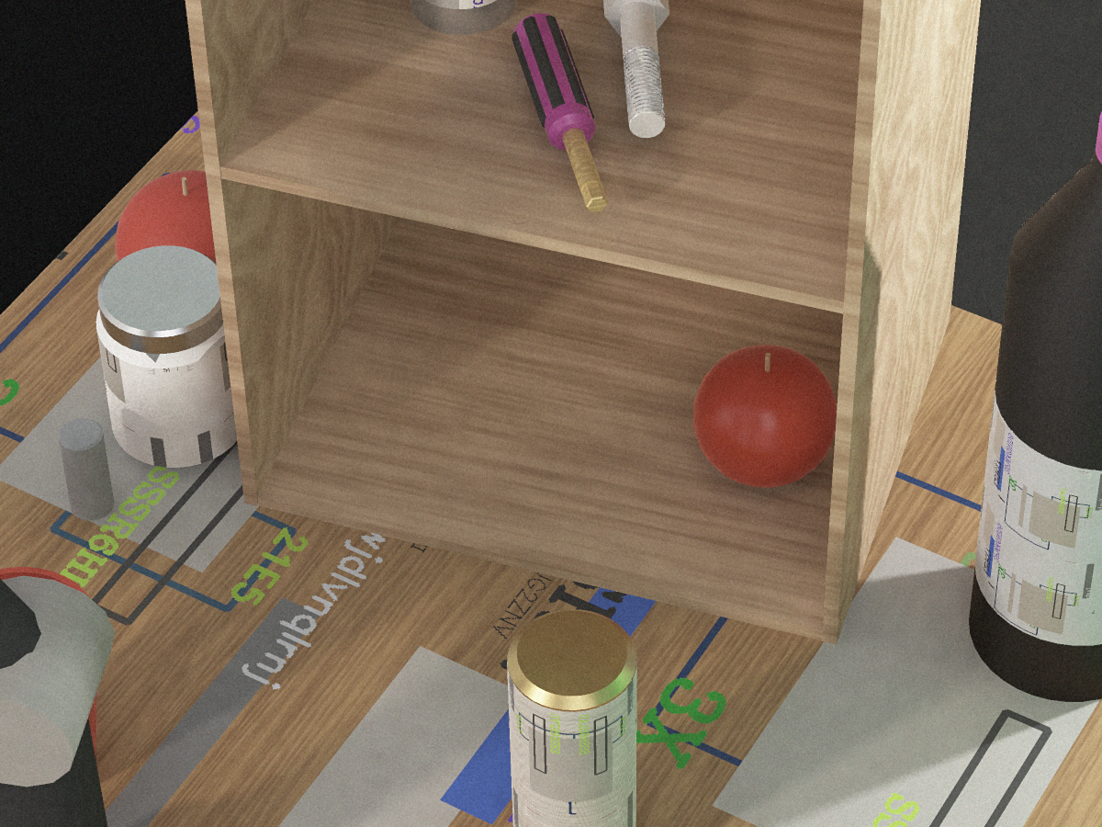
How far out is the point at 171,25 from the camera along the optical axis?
3.054 m

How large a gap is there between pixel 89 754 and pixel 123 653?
0.213m

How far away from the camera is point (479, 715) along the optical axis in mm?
1579

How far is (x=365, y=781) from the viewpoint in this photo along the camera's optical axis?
5.102 ft

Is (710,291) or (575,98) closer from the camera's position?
(575,98)

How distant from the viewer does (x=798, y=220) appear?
148.0cm

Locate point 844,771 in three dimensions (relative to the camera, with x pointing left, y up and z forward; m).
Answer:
(-0.130, -0.159, 1.555)

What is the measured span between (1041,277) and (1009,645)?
21.8cm

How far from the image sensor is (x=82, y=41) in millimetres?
2933

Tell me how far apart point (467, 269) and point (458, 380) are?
77mm

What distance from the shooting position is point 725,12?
5.157 feet

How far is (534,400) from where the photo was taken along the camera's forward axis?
5.586ft

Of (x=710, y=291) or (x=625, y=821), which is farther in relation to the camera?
(x=710, y=291)

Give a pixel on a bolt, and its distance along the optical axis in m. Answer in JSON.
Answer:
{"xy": [640, 61], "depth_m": 1.521}

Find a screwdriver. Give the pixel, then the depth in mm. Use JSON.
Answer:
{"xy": [559, 98], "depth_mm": 1501}

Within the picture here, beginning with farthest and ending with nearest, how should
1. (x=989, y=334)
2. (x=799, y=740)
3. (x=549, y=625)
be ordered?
(x=989, y=334), (x=799, y=740), (x=549, y=625)

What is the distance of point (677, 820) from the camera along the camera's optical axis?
153.8cm

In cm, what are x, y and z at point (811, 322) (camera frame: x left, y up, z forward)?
(-12.9, 4.5, 173.6)

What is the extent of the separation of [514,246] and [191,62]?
4.549 feet
